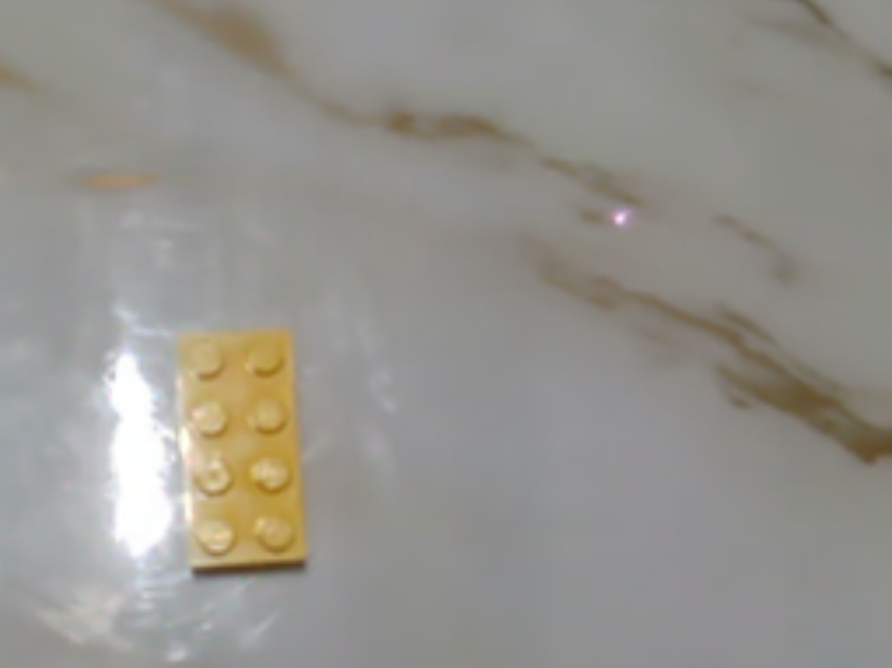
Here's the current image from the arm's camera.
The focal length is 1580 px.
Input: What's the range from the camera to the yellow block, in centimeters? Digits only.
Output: 21.7
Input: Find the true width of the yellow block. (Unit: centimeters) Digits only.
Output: 1.6
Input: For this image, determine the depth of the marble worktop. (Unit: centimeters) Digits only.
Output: 22.8
